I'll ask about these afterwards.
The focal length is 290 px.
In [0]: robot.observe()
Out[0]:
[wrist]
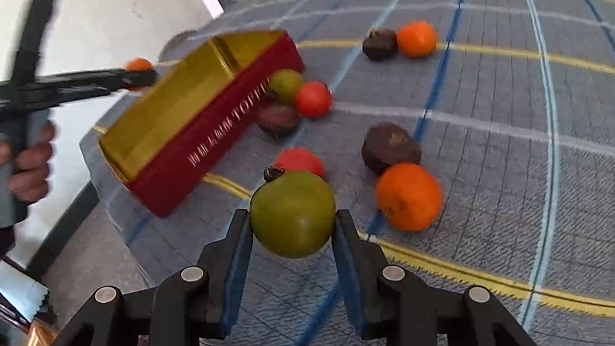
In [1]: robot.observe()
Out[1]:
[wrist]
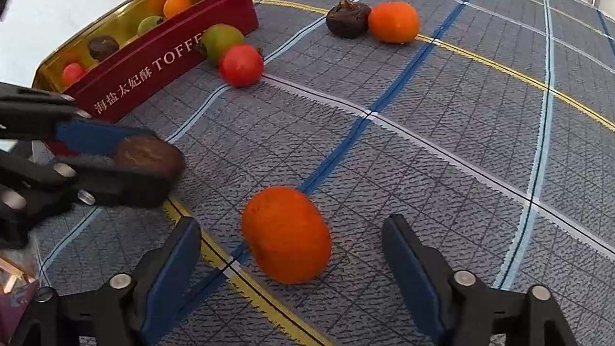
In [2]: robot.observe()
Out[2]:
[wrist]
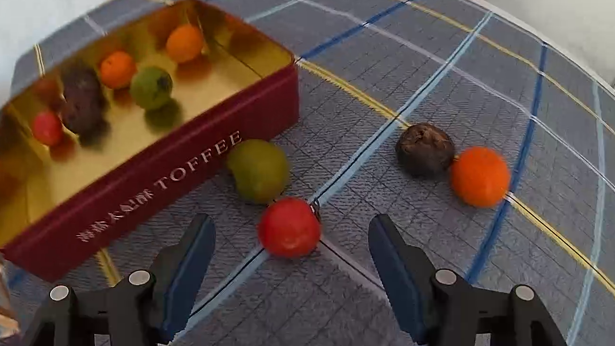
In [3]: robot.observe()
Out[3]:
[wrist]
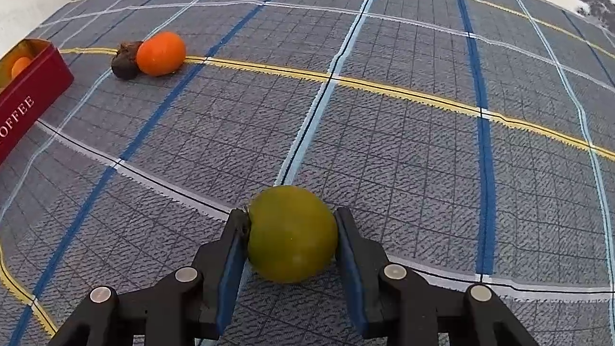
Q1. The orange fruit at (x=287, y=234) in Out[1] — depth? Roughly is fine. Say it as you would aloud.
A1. Four inches

